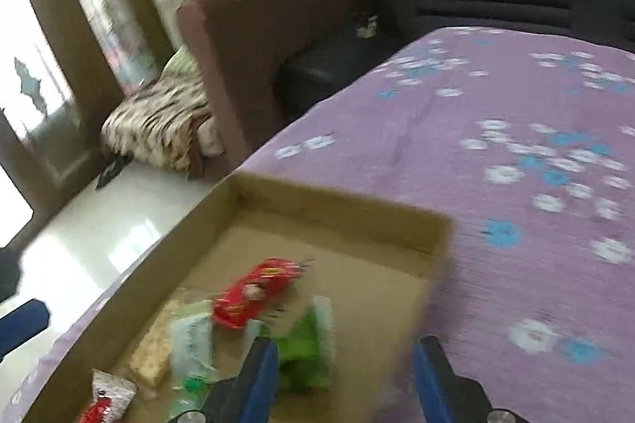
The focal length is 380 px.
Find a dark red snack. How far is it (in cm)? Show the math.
Pixel: (247, 298)
Edges: (217, 322), (292, 262)
Apparent span = √((292 - 217)² + (322 - 262)²) = 96 px
Actual span ≈ 6.8 cm
Distance from the camera = focal length × actual span / apparent span = 380 × 6.8 / 96 = 26.9 cm
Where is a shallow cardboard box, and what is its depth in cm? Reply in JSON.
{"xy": [374, 253], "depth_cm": 27.5}
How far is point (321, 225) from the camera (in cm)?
30.4
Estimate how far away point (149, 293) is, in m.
0.279
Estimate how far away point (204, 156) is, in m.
1.620
